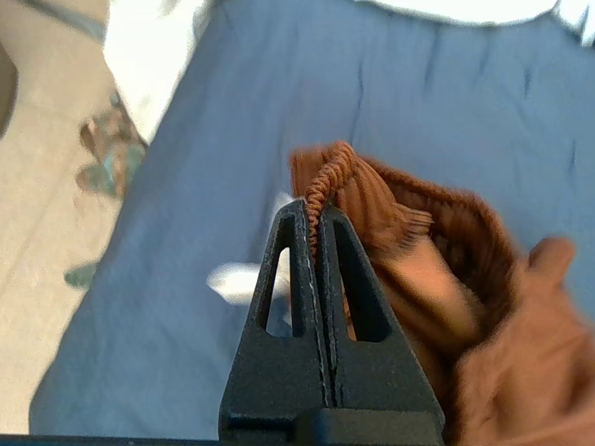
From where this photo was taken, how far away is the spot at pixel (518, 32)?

50 cm

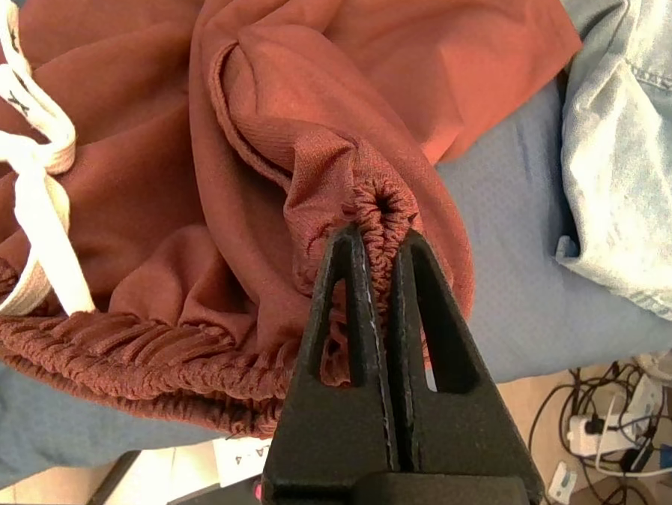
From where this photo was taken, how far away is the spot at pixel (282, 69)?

18 cm

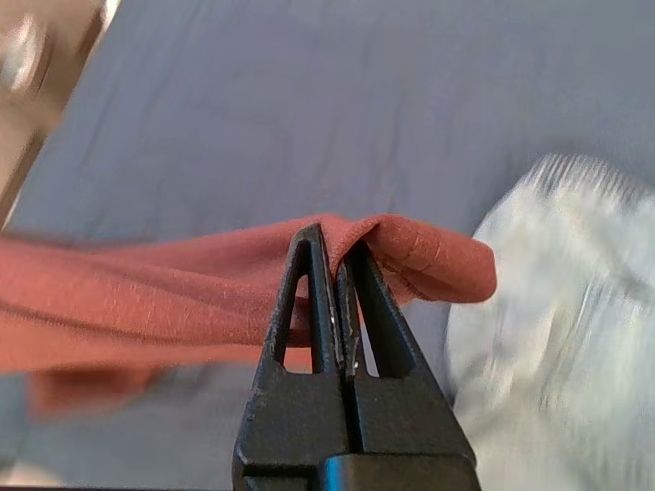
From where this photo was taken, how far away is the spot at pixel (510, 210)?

39 cm

